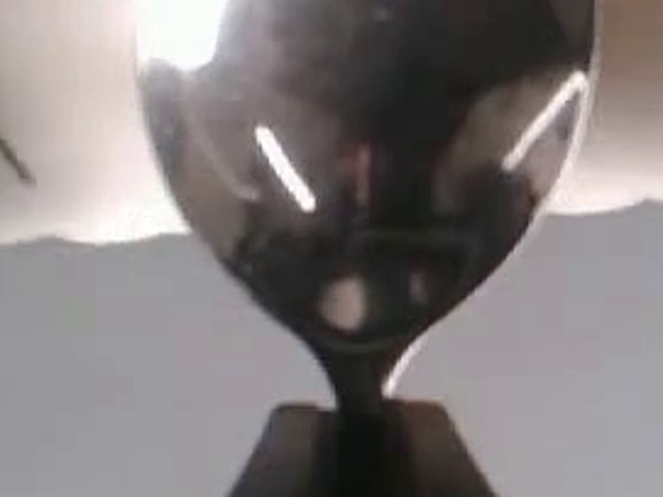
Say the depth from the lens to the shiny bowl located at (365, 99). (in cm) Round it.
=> 11 cm.
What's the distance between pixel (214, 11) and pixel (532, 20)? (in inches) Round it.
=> 1 in.
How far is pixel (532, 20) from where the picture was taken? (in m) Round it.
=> 0.11 m.
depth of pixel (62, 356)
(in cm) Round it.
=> 58 cm.
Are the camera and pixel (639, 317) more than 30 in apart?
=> Nope.
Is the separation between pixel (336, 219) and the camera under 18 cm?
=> Yep.
